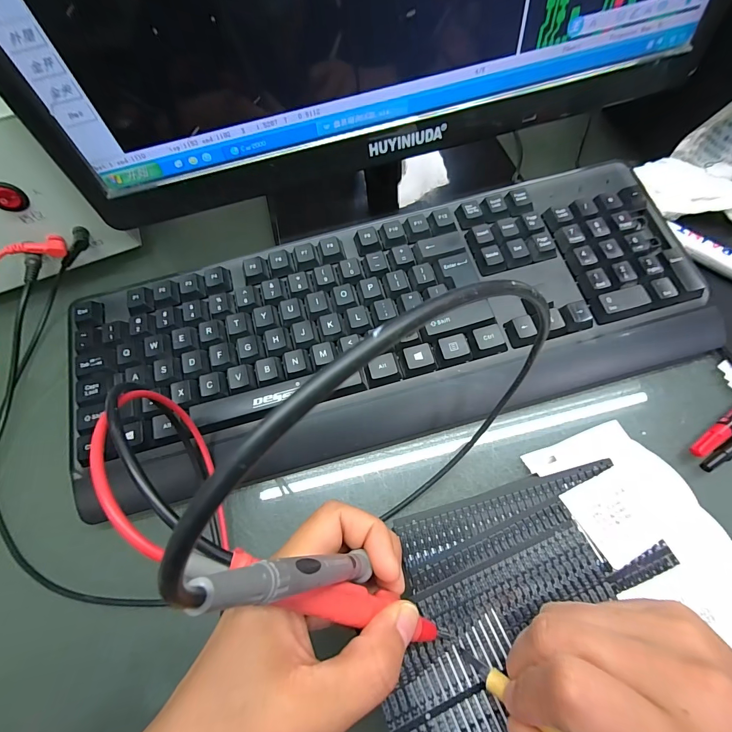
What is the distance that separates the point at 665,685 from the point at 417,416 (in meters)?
0.154

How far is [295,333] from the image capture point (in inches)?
9.42

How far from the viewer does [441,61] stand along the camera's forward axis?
54.7cm

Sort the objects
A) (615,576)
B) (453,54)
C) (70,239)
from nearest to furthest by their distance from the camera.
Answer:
(615,576) → (70,239) → (453,54)

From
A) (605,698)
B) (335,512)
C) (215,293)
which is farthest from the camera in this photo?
(215,293)

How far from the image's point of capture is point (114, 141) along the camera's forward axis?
22.3 cm

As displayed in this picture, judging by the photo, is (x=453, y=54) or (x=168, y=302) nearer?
(x=168, y=302)

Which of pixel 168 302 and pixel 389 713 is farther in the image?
pixel 168 302

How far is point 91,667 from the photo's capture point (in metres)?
0.263

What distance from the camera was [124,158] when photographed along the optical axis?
0.230 m

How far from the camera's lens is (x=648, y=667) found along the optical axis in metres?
0.119

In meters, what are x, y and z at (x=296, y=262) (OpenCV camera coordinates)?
(-0.050, -0.075, 0.259)

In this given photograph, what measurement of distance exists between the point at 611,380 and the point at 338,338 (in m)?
0.190

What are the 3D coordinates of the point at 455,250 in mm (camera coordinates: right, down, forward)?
(64, -82, 255)

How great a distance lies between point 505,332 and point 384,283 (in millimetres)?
89

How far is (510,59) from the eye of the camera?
234 mm

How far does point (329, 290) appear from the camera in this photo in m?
0.249

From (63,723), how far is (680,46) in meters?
0.642

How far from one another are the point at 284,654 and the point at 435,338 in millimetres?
182

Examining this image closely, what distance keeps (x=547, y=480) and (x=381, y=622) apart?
0.123m

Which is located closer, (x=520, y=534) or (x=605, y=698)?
(x=605, y=698)

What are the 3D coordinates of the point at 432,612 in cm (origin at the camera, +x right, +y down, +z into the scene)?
(3.5, 12.8, 17.8)

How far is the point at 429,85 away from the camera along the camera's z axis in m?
0.237
